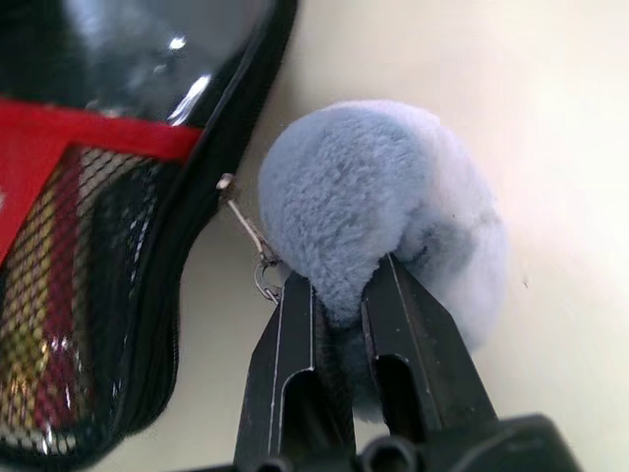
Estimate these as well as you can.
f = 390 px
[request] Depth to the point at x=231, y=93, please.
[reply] The camera is 12.3 cm from the point at x=231, y=93.
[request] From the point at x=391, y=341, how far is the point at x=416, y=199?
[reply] About 3.1 cm apart.
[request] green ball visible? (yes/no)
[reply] no
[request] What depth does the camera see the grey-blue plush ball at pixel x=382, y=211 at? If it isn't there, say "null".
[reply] About 7.6 cm.
